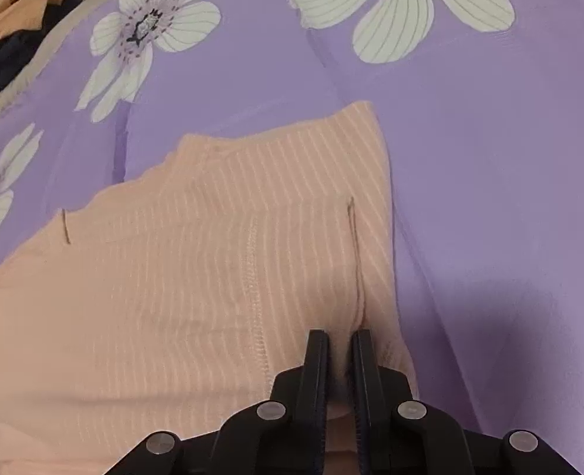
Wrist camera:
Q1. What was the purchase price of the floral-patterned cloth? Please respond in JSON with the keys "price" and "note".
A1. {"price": null, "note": "The price cannot be determined from the photo."}

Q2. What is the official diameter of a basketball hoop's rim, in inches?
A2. 18 inches.

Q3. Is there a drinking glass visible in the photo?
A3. No, there is not.

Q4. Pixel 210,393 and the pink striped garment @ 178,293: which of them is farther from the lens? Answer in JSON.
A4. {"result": "pink striped garment @ 178,293"}

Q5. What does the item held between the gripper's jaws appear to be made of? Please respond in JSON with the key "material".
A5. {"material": "fabric"}

